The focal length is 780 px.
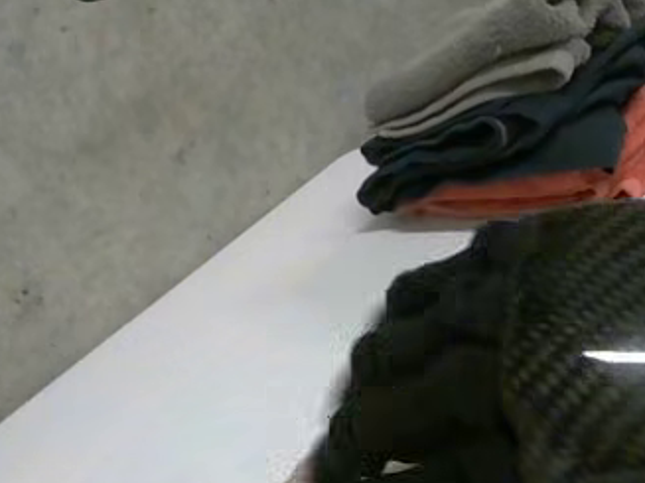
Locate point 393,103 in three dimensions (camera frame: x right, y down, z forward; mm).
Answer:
(57, -111, 614)

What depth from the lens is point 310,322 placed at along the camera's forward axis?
1.891ft

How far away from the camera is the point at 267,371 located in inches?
21.14

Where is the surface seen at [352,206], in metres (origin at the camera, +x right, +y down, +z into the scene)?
(0.030, -0.036, 0.770)

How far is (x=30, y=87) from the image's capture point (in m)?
0.680

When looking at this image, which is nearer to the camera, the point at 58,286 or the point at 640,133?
the point at 640,133

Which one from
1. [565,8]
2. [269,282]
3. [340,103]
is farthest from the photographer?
[340,103]

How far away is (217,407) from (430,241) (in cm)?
20.7

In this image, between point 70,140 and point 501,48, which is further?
point 70,140

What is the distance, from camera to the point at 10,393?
2.189ft

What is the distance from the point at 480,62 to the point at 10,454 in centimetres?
44.1

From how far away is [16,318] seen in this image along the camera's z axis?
671 millimetres

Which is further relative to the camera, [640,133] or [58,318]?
[58,318]

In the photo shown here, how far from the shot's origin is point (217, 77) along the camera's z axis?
2.710 feet

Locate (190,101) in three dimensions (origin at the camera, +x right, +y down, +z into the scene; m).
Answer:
(-0.134, -0.145, 0.800)

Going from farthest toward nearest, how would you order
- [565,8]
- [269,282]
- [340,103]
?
[340,103], [269,282], [565,8]

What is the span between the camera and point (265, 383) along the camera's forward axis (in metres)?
0.524

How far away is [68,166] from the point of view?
2.311 ft

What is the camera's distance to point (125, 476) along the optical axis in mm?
495

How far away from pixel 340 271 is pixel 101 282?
0.765ft

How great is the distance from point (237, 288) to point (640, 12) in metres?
0.411

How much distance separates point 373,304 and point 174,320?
0.216 m

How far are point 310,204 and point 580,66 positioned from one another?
370mm
